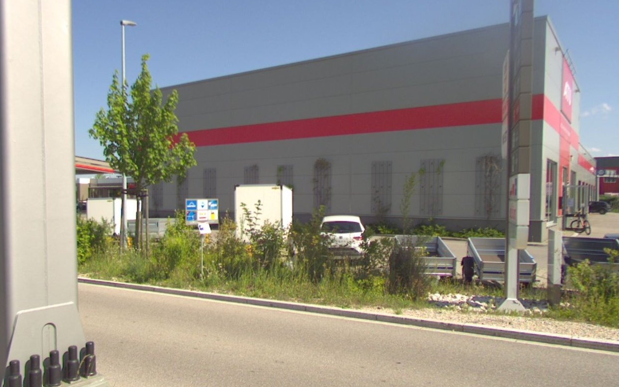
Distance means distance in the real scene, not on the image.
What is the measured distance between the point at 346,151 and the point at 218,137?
874cm

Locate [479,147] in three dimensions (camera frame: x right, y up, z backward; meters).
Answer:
(7.35, 1.92, -22.97)

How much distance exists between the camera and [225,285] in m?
9.37

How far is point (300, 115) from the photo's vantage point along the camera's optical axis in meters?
27.5

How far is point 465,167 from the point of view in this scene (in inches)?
915

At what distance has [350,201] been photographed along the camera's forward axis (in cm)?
2602

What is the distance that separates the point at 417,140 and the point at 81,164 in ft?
72.6

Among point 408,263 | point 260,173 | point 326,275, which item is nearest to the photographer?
point 408,263

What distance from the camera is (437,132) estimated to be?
78.5ft

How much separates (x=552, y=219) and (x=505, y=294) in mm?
17779

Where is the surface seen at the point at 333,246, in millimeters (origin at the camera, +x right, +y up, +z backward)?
(418, -945, -9195)

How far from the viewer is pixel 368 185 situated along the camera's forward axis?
2551cm

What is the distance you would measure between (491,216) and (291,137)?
1097 centimetres

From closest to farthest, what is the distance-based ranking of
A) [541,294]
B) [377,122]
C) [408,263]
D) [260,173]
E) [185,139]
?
1. [408,263]
2. [541,294]
3. [185,139]
4. [377,122]
5. [260,173]

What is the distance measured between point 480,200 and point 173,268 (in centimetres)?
1620

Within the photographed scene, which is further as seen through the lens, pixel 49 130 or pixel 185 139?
pixel 185 139

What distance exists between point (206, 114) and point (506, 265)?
23780mm

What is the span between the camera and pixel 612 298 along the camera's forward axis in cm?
838

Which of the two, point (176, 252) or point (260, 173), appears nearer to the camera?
point (176, 252)

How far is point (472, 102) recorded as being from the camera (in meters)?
23.1

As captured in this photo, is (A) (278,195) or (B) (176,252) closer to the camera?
(B) (176,252)

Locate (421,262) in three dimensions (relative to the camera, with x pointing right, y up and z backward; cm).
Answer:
(207, -127, -962)

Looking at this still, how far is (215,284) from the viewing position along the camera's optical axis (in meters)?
9.19
